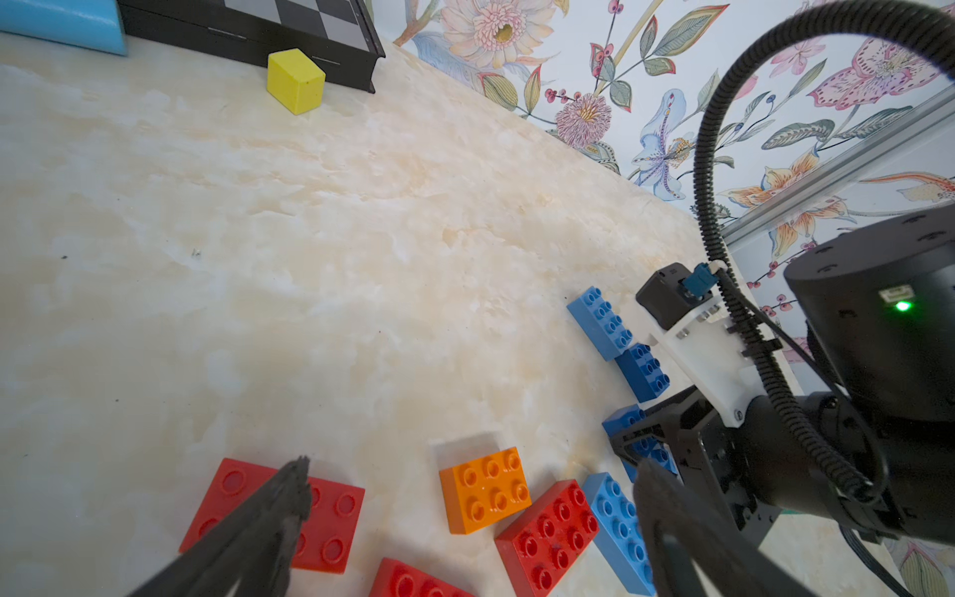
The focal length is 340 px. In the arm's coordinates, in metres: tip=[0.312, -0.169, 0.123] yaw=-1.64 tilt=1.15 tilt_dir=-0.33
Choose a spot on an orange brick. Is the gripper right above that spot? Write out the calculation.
Orange brick: at (482, 486)
Where the gripper would land: (367, 507)
Gap right in the image ≈ 0.058 m
Gap up in the image ≈ 0.010 m
Image right, in the arm's axes = (cos(yaw), sin(yaw)) = (cos(-1.64), sin(-1.64)) = (-0.069, -0.998)
Image up, in the arm's axes = (-sin(yaw), cos(yaw)) = (0.998, -0.069)
Move = gap right × image right + gap up × image up = 0.058 × (-0.069, -0.998) + 0.010 × (0.998, -0.069) = (0.006, -0.059) m
New position = tip + move = (0.312, -0.169) + (0.006, -0.059) = (0.318, -0.228) m
Distance to move = √(0.006² + (-0.059)²) = 0.059 m
Lined up (within 0.02 m)? 0.059 ≥ 0.02, so no
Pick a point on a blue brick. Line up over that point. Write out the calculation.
Blue brick: at (602, 324)
Where the gripper would land: (367, 507)
Gap right in the image ≈ 0.191 m
Gap up in the image ≈ 0.145 m
Image right, in the arm's axes = (cos(yaw), sin(yaw)) = (cos(-1.64), sin(-1.64)) = (-0.069, -0.998)
Image up, in the arm's axes = (-sin(yaw), cos(yaw)) = (0.998, -0.069)
Move = gap right × image right + gap up × image up = 0.191 × (-0.069, -0.998) + 0.145 × (0.998, -0.069) = (0.132, -0.201) m
New position = tip + move = (0.312, -0.169) + (0.132, -0.201) = (0.444, -0.370) m
Distance to move = √(0.132² + (-0.201)²) = 0.240 m
Lined up before moving (within 0.02 m)? 0.240 ≥ 0.02, so no
